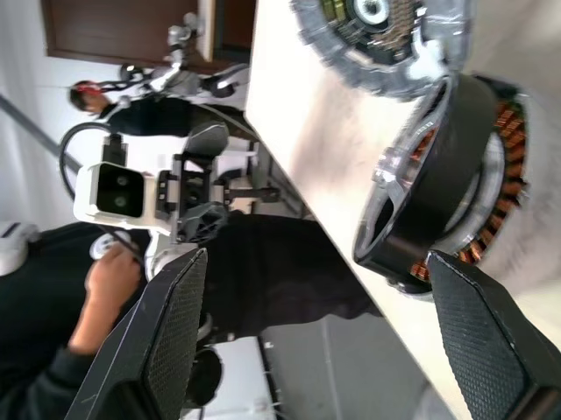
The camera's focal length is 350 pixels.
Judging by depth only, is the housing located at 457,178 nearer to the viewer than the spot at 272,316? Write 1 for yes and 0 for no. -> 1
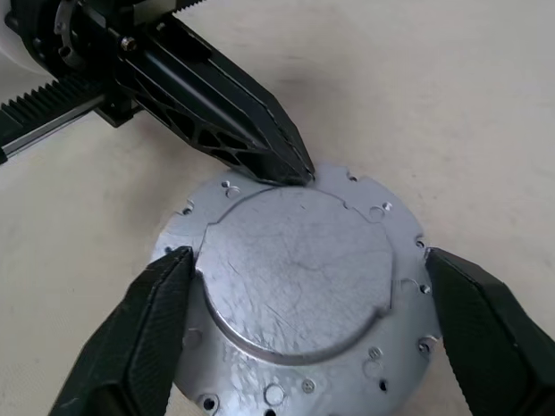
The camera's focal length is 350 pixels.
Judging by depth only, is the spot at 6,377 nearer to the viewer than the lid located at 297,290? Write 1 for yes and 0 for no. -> 0
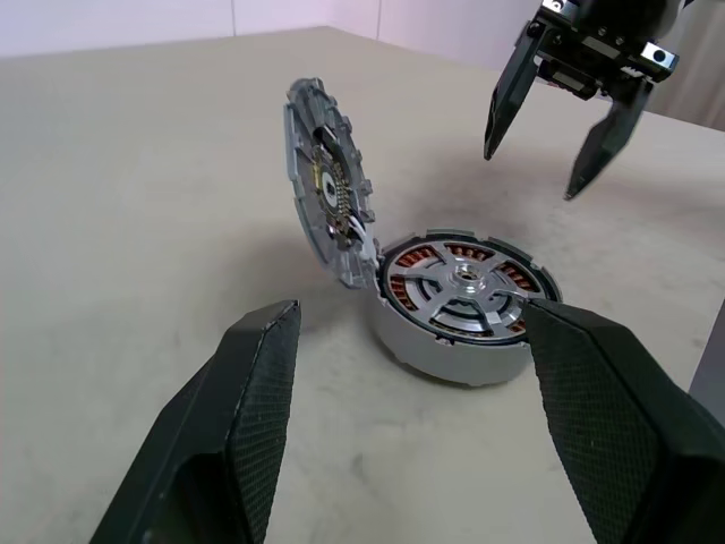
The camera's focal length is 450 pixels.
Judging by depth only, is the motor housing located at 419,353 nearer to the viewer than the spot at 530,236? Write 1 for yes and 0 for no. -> 1
